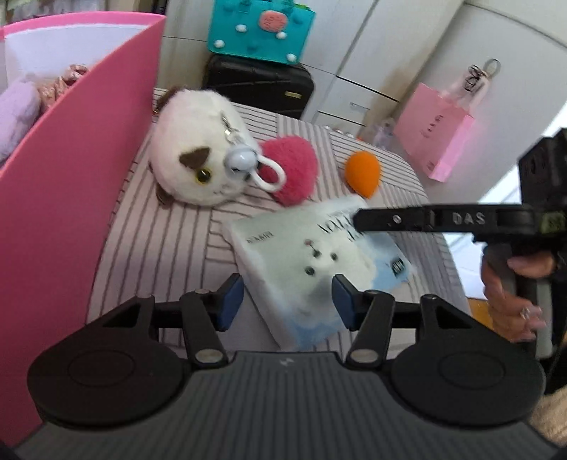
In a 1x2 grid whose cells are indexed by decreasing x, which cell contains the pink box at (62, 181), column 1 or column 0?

column 1

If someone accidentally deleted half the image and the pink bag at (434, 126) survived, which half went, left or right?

left

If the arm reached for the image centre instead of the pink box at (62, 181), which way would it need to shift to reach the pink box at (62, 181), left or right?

left

